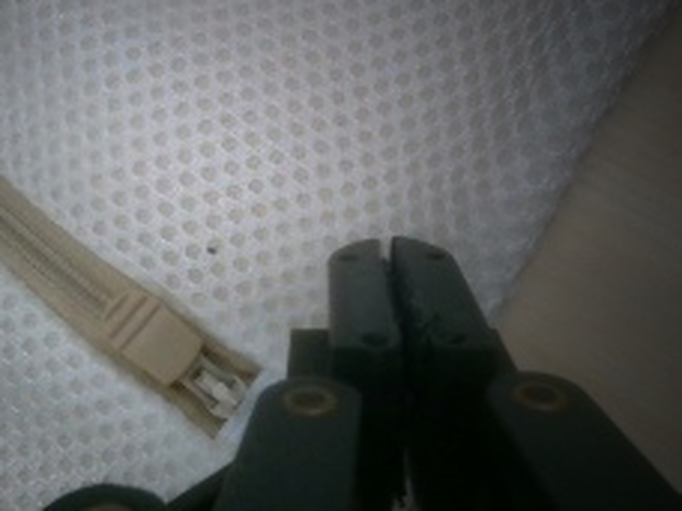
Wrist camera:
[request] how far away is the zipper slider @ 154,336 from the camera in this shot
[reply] 100 millimeters
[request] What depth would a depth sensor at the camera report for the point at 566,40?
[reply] 103 millimeters
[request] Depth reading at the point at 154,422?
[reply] 100 millimeters
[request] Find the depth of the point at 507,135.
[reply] 97 millimeters
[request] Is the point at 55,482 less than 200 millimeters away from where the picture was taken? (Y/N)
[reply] Y
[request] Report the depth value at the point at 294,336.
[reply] 86 millimeters
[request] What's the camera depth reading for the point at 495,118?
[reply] 103 millimeters
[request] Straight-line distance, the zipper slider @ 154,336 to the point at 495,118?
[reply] 63 millimeters
